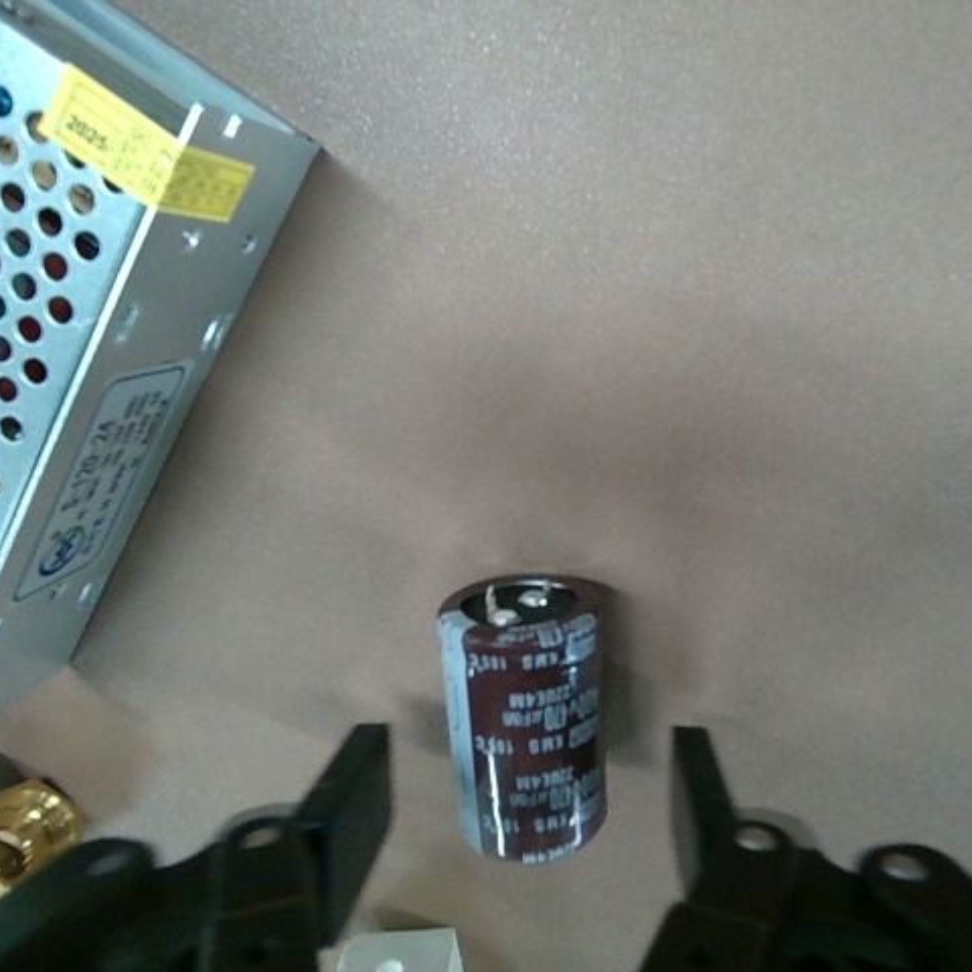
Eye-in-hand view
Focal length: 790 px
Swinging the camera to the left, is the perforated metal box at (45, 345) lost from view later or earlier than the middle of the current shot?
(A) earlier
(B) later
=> B
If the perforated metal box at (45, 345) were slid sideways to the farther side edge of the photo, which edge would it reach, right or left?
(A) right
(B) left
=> A
